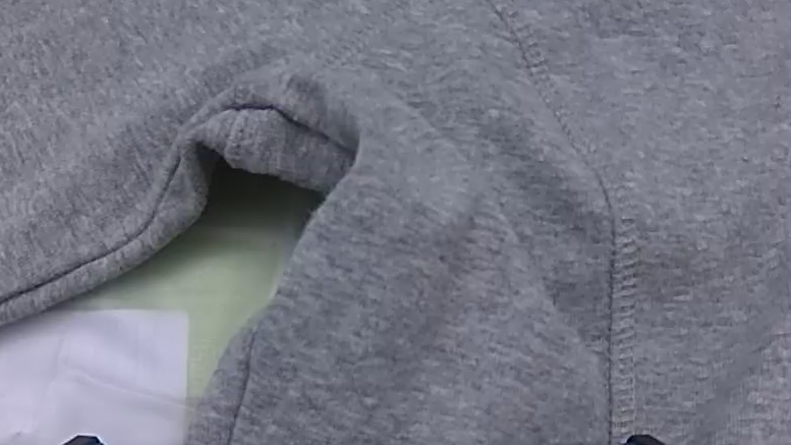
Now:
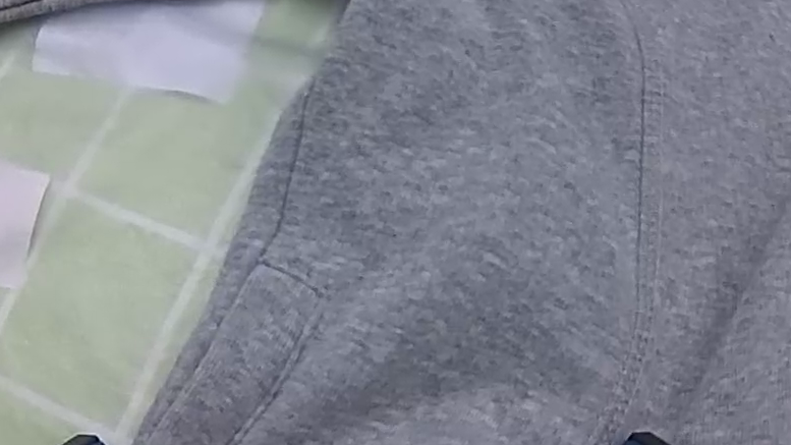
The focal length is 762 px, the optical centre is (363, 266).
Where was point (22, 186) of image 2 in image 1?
out of view
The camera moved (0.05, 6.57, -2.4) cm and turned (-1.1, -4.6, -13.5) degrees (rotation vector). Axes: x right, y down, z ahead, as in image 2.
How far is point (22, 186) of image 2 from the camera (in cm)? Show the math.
Match in image 1: out of view, so can't triangulate
Estimated depth ≈ 17.2 cm
